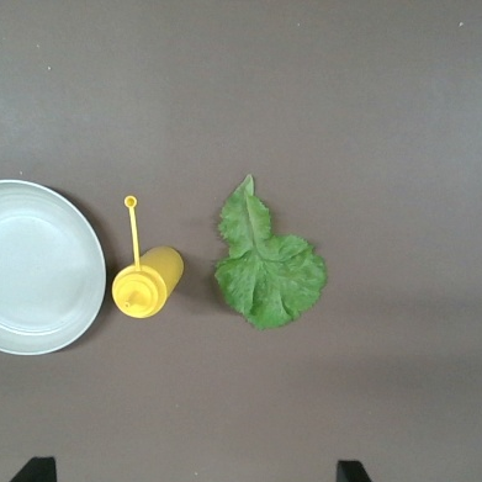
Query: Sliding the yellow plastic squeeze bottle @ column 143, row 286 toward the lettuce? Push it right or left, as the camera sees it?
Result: right
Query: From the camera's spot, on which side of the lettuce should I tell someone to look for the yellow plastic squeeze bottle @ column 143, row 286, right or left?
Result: left
